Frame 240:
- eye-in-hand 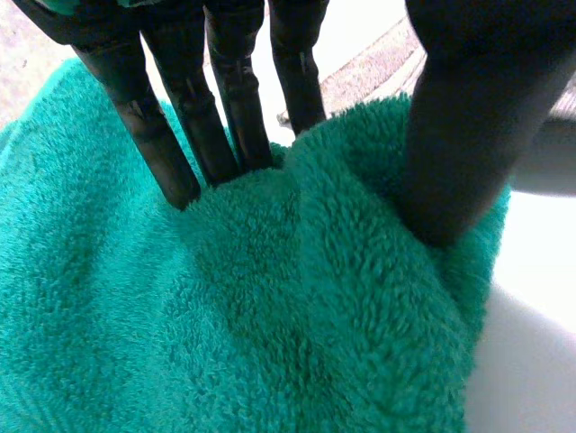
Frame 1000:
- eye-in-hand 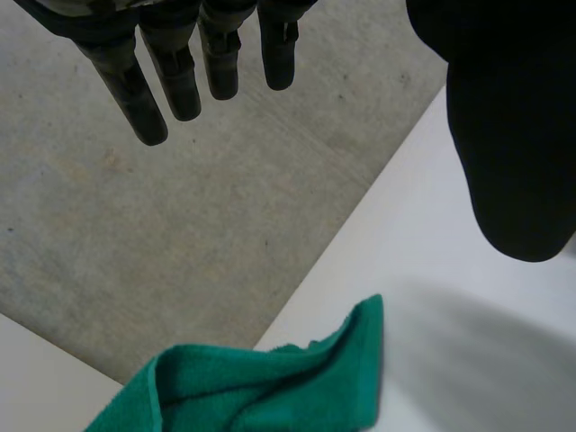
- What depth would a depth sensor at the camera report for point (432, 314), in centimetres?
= 30.9
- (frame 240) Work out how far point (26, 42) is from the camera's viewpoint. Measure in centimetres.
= 48.1
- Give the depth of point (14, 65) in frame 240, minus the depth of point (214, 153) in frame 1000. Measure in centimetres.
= -16.0
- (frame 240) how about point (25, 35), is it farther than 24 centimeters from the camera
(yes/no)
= yes
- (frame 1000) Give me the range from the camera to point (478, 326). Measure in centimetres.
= 26.0
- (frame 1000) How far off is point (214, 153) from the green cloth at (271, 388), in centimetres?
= 44.0
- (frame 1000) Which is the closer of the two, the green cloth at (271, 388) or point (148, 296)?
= green cloth at (271, 388)
